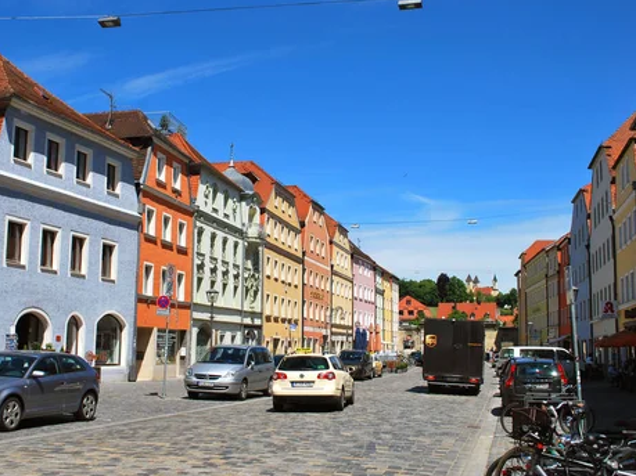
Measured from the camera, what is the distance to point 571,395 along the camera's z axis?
818 inches

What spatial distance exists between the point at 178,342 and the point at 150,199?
8.05 meters

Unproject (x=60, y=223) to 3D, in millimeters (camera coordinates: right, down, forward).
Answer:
(-9775, -552, 30477)

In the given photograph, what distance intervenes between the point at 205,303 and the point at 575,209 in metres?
38.7

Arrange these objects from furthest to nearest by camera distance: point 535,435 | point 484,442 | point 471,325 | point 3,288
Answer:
1. point 471,325
2. point 3,288
3. point 484,442
4. point 535,435

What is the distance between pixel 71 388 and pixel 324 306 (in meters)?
59.6

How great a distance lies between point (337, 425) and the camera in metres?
17.8

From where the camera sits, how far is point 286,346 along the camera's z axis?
6122 cm

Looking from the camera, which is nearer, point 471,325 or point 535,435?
point 535,435

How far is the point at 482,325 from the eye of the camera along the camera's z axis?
3266 centimetres

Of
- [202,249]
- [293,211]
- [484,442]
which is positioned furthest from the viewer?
[293,211]

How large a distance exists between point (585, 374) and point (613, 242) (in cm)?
815

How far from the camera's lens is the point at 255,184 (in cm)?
6055

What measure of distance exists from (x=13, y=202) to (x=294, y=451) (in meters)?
18.6

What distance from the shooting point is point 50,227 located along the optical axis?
30.0 m

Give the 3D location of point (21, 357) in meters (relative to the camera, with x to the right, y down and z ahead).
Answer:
(-6.05, 2.45, 16.37)

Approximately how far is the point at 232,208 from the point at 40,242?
22604 mm

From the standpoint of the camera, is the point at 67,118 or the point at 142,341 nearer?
the point at 67,118

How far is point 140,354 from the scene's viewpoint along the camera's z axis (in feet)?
124

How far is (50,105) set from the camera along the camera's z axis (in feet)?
101

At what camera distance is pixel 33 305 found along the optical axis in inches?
1135

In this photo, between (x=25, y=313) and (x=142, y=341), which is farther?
(x=142, y=341)

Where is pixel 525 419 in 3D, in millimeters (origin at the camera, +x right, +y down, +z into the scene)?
(2954, 2594, 11755)
